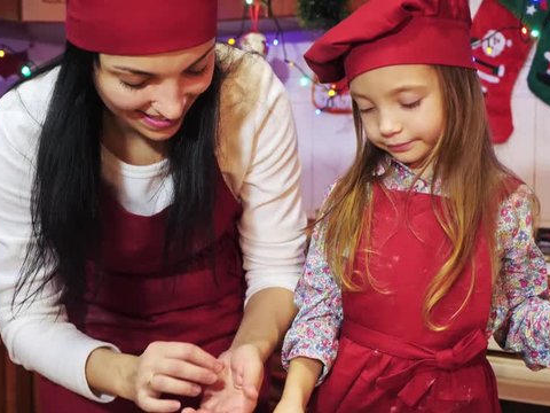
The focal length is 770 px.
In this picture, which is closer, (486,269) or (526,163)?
(486,269)

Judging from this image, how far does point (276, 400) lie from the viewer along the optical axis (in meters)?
1.97

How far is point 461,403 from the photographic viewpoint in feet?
3.41

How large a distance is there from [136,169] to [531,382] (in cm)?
102

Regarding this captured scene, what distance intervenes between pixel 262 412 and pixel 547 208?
3.88 ft

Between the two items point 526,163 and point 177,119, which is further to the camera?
point 526,163

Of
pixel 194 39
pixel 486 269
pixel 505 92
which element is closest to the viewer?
pixel 194 39

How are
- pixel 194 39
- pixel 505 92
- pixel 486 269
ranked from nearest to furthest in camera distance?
pixel 194 39
pixel 486 269
pixel 505 92

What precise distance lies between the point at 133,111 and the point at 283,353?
0.39 metres

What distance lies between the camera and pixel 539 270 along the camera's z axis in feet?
3.55

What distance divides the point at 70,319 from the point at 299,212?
14.8 inches

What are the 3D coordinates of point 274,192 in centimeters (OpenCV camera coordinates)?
(0, -2, 111)

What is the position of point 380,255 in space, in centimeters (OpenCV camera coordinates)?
(15, 7, 108)

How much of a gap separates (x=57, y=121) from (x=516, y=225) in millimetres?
633

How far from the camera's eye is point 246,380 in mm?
913

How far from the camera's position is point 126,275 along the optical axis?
1107mm

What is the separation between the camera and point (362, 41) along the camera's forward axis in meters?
1.01

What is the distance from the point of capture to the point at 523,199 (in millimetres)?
1102

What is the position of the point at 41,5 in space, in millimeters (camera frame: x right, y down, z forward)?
(-639, -552, 2094)

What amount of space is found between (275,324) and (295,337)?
0.03 m

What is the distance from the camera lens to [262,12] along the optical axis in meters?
1.99

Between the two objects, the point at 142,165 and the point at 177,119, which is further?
the point at 142,165

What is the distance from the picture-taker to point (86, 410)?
1.08 metres
